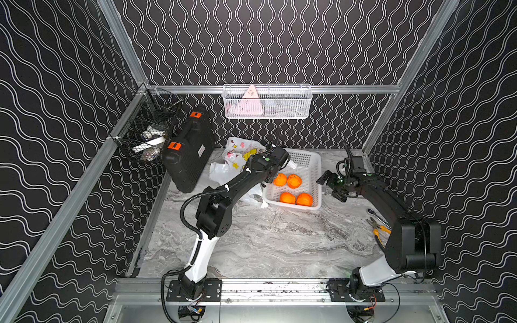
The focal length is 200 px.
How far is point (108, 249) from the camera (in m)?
0.732
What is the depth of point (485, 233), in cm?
58.4
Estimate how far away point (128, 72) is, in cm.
85.2
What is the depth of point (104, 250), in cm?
71.0
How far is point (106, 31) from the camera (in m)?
0.729
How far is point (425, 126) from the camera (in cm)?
80.5
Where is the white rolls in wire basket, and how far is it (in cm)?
(153, 139), 76.8 cm
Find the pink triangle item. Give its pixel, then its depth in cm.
(250, 104), 88.0 cm
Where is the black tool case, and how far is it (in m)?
(186, 158), 0.898 m
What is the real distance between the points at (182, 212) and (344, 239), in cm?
71.2
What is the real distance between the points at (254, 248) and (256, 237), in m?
0.048
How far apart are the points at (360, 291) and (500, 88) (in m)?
0.727
